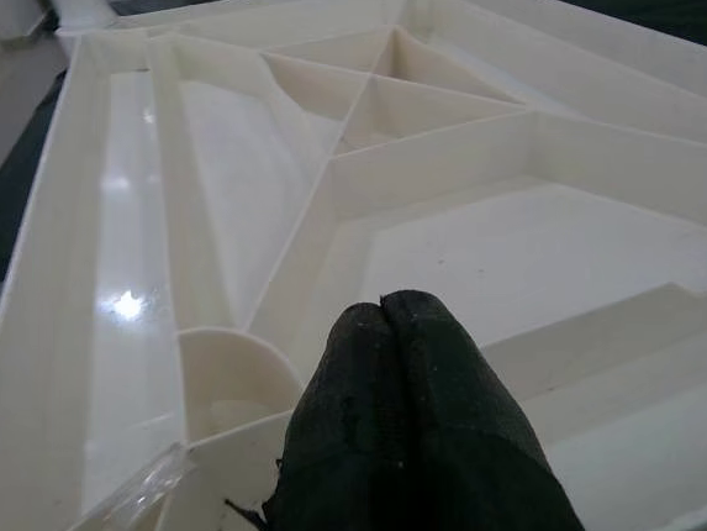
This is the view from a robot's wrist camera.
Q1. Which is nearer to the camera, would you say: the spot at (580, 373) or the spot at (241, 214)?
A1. The spot at (580, 373).

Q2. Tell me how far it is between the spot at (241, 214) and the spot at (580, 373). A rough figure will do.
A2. ~13 centimetres.

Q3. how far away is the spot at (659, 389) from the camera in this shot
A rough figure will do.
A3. ~12 centimetres.

